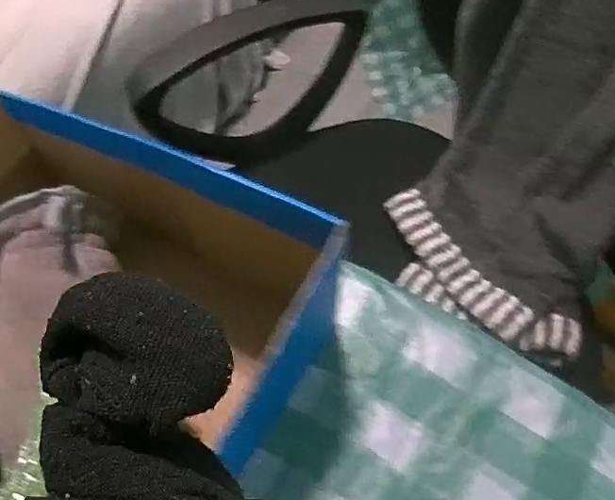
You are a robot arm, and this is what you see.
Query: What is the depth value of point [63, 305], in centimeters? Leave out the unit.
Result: 10.2
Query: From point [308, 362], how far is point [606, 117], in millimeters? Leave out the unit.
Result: 377
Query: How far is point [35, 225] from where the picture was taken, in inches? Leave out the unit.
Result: 12.4
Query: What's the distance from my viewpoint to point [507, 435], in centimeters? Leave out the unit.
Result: 31.7
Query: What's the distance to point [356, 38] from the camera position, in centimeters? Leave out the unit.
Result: 67.9
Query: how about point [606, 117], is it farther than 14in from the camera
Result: Yes
